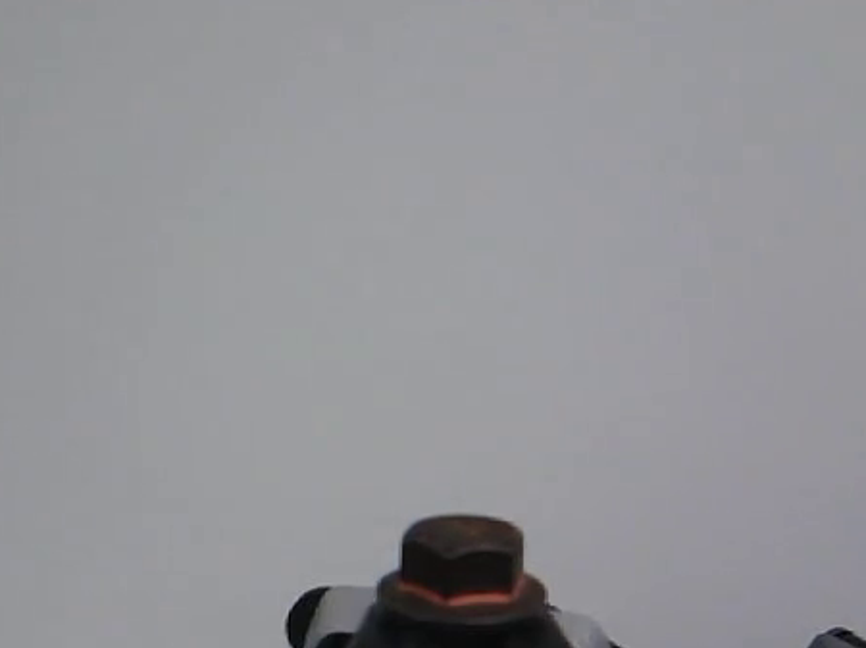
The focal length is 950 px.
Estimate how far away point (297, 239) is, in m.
0.551
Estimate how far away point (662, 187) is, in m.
0.525
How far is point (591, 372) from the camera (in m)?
0.552
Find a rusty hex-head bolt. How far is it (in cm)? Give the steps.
Position in the image: (462, 558)
Edges: (401, 559), (522, 559)
Size in the image = 522 - 401 = 121 px
Actual size ~ 1.4 cm
Depth = focal length * actual size / size in the image = 950 * 1.4 / 121 = 11.0 cm
